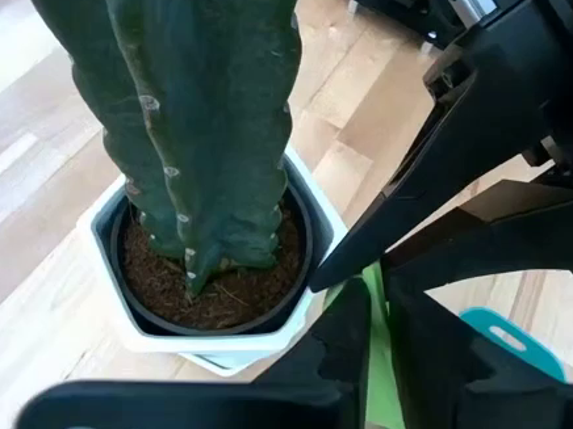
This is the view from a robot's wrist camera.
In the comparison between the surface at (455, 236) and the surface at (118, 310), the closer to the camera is the surface at (455, 236).
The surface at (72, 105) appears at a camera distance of 0.43 metres.
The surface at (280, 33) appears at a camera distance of 0.12 metres.
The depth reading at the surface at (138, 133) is 0.14 metres.
